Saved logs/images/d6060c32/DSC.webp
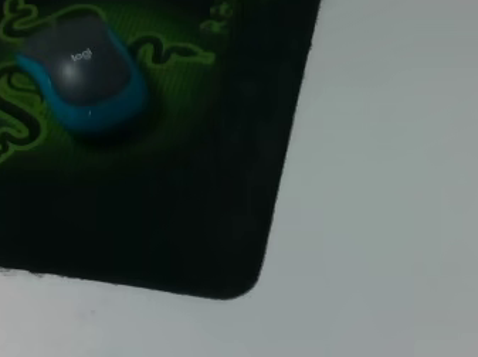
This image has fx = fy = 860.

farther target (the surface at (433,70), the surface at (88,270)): surface at (433,70)
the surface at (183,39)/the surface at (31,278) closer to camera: surface at (31,278)
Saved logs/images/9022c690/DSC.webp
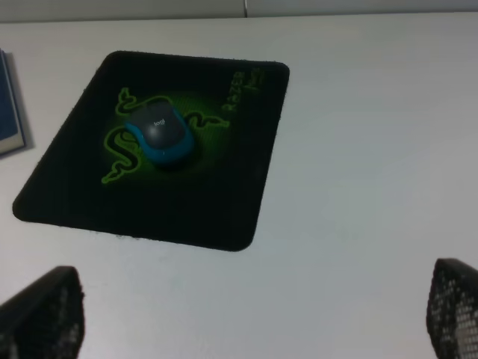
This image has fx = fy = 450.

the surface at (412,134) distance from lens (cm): 48.7
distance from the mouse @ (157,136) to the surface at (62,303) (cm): 35.9
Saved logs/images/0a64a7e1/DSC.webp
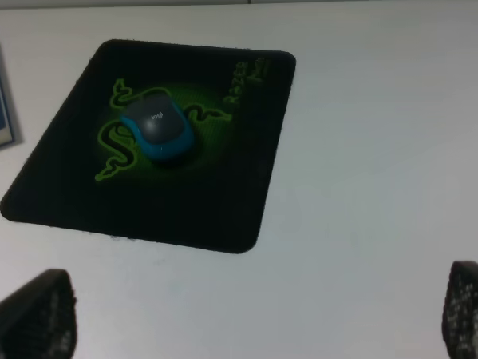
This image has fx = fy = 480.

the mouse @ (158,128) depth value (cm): 46.5
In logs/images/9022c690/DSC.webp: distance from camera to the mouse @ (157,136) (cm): 46.4
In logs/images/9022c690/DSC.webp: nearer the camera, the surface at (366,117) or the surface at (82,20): surface at (366,117)
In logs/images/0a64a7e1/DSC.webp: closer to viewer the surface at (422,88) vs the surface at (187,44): surface at (422,88)
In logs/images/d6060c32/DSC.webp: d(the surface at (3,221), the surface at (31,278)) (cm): 4.0
